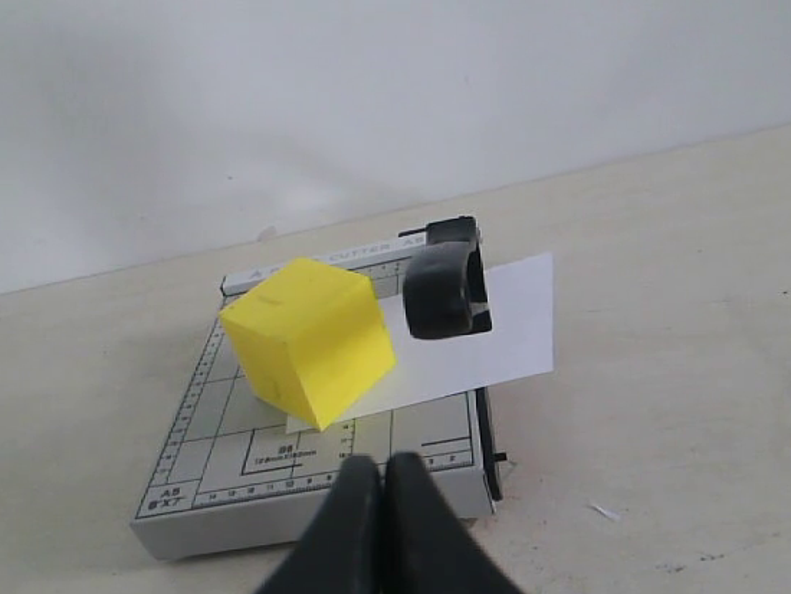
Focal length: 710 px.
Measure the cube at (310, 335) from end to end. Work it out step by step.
True span ≈ 8.2 cm
Endpoints: (271, 277), (355, 399)
Span in pixels = sqrt((355 - 271)^2 + (399 - 277)^2) = 148 px
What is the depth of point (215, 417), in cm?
40.7
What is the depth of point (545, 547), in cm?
32.7
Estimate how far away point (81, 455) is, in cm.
48.2
